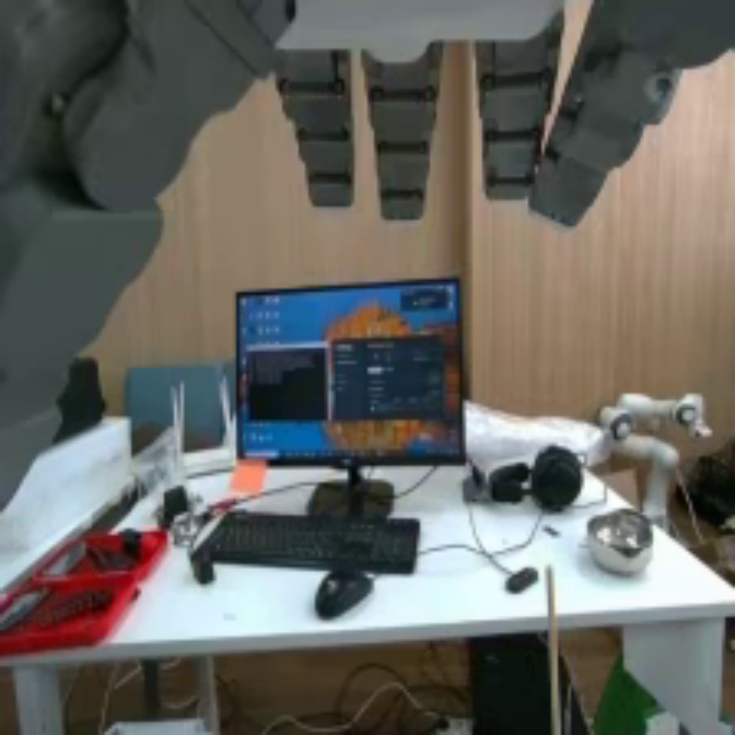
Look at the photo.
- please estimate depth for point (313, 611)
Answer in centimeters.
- 73 cm
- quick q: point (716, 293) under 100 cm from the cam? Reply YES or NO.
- NO
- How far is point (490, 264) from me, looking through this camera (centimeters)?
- 249 cm
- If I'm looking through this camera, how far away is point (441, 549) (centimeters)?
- 88 cm
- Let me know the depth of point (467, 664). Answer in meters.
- 1.70 m
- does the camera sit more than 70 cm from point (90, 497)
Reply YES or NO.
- YES
